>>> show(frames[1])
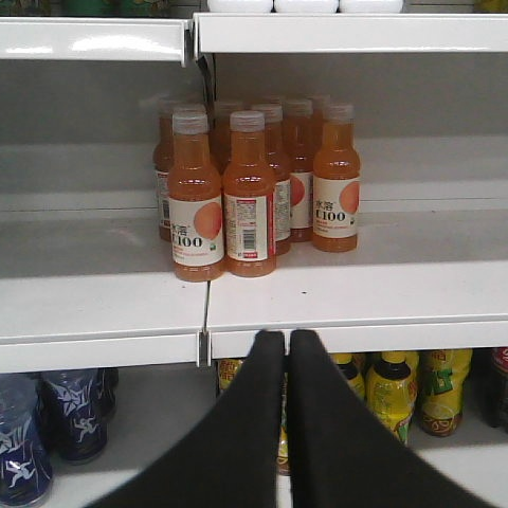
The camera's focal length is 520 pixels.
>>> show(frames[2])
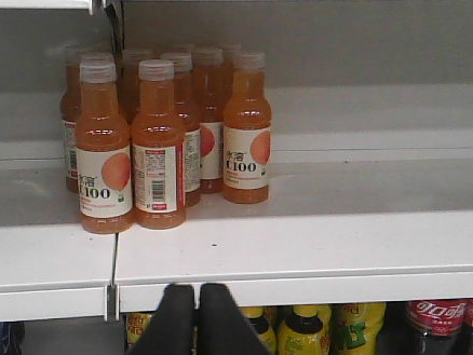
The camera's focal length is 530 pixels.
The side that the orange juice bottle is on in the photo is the left.
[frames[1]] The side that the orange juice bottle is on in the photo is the right.
